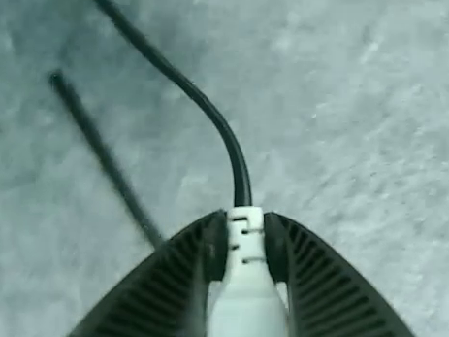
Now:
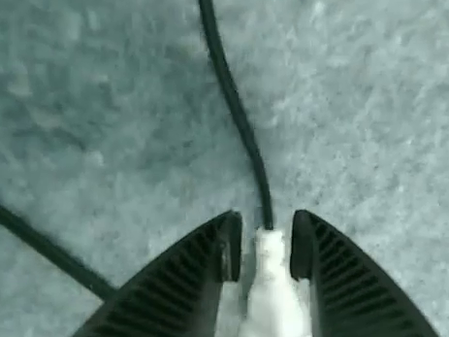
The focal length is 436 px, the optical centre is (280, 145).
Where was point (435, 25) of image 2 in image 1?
[441, 89]
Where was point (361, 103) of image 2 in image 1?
[376, 123]
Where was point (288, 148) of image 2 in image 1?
[316, 137]
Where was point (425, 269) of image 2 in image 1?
[382, 263]
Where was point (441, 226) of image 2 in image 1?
[403, 233]
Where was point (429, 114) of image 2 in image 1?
[419, 147]
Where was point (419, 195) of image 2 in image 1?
[395, 204]
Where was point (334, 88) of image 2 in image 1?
[361, 106]
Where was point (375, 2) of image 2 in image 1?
[407, 59]
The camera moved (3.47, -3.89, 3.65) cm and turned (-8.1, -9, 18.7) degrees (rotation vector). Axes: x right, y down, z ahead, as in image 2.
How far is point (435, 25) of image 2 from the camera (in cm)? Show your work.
In image 1: (441, 89)
Lens distortion: small
With the camera's turn undone = (441, 89) rotated by (8.1, 9, -18.7) degrees = (490, -48)
Parallax in y = -48 − 25 = -73 px
Pixels from centre = -48 − 145 = -193 px
Depth = (focal length × move down − pixels from centre × move ahead) ÷ parallax = (436 × (-3.89) − (-193) × 3.65) ÷ (-73) = (-1696.04 − (-704.45)) ÷ (-73) = -991.59 ÷ (-73) = 13.6 cm
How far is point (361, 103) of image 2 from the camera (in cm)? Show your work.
In image 1: (376, 123)
Lens distortion: small
With the camera's turn undone = (376, 123) rotated by (8.1, 9, -18.7) degrees = (429, 15)
Parallax in y = 15 − 103 = -88 px
Pixels from centre = 15 − 145 = -130 px
Depth = (focal length × move down − pixels from centre × move ahead) ÷ parallax = (436 × (-3.89) − (-130) × 3.65) ÷ (-88) = (-1696.04 − (-474.5)) ÷ (-88) = -1221.54 ÷ (-88) = 13.9 cm
